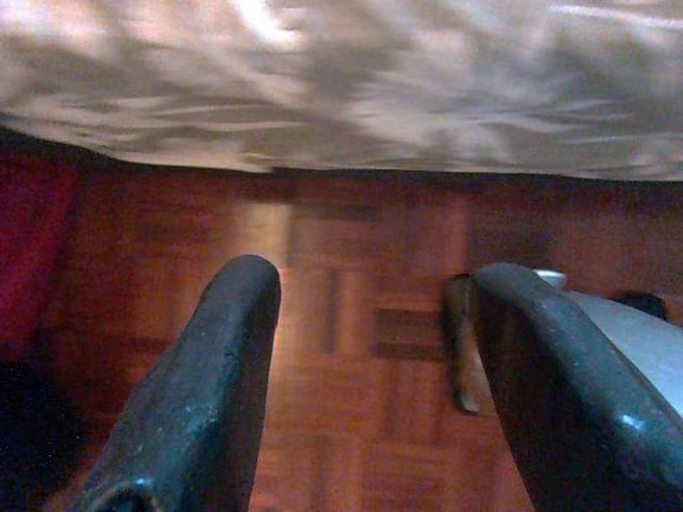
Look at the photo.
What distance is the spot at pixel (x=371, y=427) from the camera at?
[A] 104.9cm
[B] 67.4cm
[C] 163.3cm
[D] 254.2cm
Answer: B
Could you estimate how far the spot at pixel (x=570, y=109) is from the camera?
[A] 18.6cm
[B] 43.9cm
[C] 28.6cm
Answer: C
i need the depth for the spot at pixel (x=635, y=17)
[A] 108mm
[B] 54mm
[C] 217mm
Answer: C
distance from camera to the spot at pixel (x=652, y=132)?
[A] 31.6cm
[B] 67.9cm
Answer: A
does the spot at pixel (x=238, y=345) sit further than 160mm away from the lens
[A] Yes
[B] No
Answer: B
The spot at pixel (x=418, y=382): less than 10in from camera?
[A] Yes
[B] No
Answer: B
